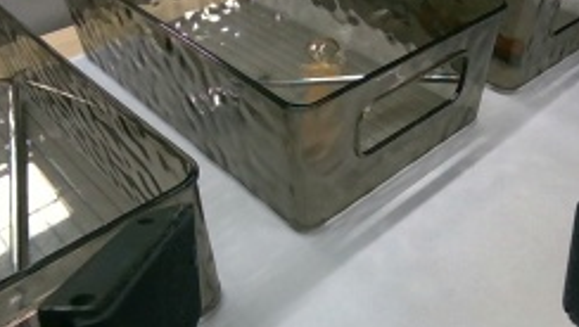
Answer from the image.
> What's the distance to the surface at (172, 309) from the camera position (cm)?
8.7cm
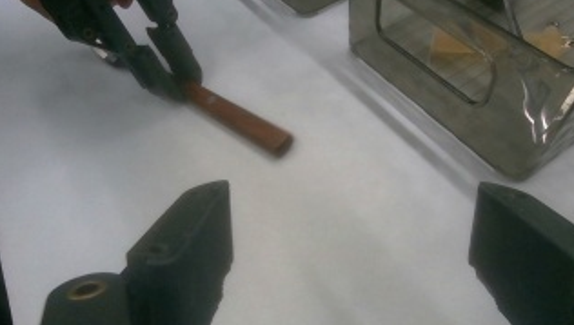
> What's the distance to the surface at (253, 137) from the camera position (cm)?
23.8cm
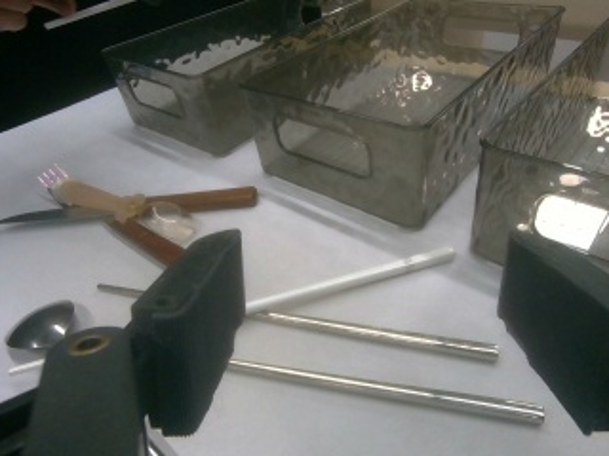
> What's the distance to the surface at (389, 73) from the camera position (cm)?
44.6cm
